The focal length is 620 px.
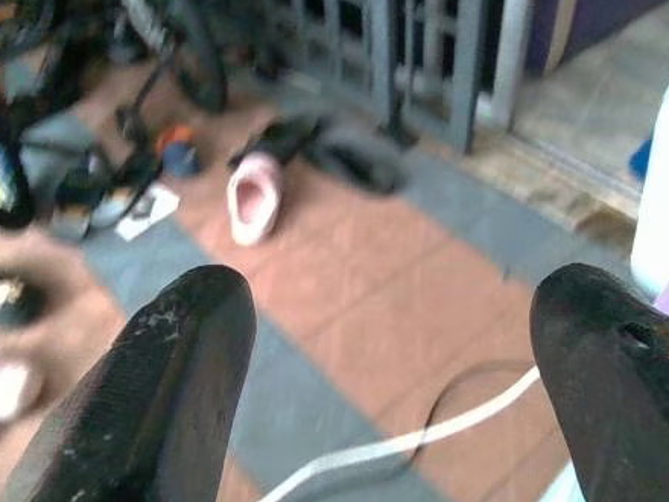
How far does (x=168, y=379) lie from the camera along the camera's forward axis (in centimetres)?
6.6

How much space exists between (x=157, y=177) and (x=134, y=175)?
0.144 ft

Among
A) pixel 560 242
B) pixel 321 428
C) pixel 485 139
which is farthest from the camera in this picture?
pixel 485 139

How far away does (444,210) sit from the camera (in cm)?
110.6

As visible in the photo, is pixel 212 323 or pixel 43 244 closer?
pixel 212 323

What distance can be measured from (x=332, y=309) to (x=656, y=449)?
941mm

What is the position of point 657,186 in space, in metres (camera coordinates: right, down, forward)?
(0.226, -0.045, 0.424)

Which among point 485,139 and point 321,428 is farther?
point 485,139

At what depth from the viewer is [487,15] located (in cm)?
101.4

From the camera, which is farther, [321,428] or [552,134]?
[552,134]

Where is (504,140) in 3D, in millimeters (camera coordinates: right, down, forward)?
(333, -216, 1204)

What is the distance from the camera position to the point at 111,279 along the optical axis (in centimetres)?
108.7

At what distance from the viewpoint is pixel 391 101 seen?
3.990ft

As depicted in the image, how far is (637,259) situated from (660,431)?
456 millimetres

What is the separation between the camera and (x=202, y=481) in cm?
7.5

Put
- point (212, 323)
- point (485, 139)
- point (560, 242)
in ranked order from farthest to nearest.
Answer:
point (485, 139), point (560, 242), point (212, 323)

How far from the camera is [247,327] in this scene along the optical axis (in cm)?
9.9

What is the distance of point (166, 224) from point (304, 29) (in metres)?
0.513

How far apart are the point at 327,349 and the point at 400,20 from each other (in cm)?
61.4

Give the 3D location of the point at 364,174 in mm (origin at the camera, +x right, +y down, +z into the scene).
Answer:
(57, -146, 1177)

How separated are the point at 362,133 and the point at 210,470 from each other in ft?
4.012

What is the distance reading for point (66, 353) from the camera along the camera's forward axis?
997 millimetres

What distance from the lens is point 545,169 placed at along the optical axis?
1.143 metres
